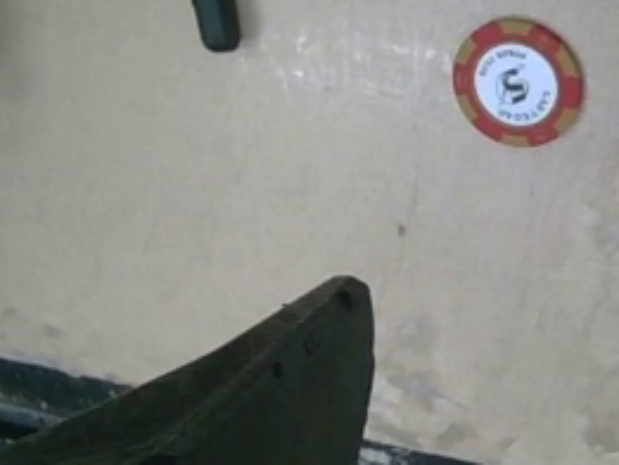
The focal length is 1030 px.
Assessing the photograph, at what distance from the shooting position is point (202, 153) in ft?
1.223

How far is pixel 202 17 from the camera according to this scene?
332mm

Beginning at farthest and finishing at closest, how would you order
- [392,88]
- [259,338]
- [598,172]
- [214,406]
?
[392,88]
[598,172]
[259,338]
[214,406]

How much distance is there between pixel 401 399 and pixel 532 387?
52 mm

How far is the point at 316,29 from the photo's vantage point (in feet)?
1.077

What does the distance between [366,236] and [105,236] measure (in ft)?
0.350

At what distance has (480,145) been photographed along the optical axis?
0.319 metres

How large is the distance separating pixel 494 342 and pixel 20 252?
0.191 meters

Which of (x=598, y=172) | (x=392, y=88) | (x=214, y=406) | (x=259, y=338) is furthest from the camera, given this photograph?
(x=392, y=88)

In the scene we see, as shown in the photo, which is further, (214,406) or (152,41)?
(152,41)

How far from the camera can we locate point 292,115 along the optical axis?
0.348m

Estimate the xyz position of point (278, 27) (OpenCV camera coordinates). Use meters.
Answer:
(-0.009, -0.064, 0.334)

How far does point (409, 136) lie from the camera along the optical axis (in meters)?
0.330

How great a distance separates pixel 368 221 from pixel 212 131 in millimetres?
61

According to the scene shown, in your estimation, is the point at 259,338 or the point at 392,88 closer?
the point at 259,338

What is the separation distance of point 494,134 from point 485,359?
0.282ft

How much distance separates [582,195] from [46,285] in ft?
0.731

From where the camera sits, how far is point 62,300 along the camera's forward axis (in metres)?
0.440

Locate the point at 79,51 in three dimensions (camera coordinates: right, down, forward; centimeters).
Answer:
(-7.5, -6.2, 37.7)

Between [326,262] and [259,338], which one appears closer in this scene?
[259,338]

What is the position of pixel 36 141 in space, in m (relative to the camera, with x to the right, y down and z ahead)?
(-0.093, -0.034, 0.407)

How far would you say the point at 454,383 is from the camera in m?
0.368

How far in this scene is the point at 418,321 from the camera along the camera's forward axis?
0.362m
